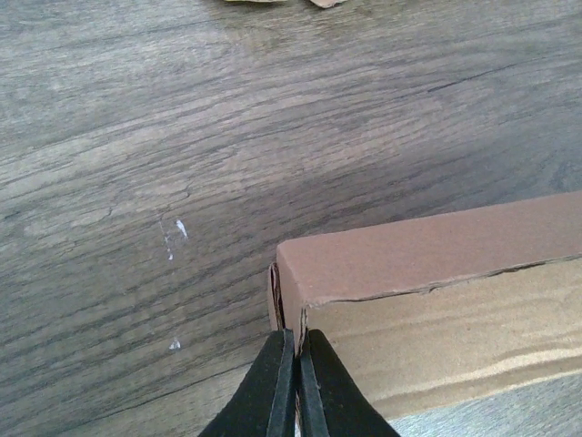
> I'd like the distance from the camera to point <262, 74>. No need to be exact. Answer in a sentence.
By my estimate, point <262, 74> is 24 centimeters from the camera.
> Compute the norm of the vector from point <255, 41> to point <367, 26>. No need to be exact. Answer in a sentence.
As the crow flies, point <255, 41> to point <367, 26> is 8 centimeters.
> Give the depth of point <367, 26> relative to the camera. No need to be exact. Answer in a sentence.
Point <367, 26> sits 26 centimeters from the camera.
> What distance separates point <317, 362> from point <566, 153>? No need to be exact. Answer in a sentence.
Point <317, 362> and point <566, 153> are 26 centimeters apart.
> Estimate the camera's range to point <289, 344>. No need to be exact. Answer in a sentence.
The depth at point <289, 344> is 8 centimeters.
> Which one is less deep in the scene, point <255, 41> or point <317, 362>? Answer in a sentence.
Of the two, point <255, 41> and point <317, 362>, the one nearest the camera is point <317, 362>.
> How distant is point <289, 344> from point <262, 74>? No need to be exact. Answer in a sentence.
The distance separating point <262, 74> and point <289, 344> is roughly 20 centimeters.
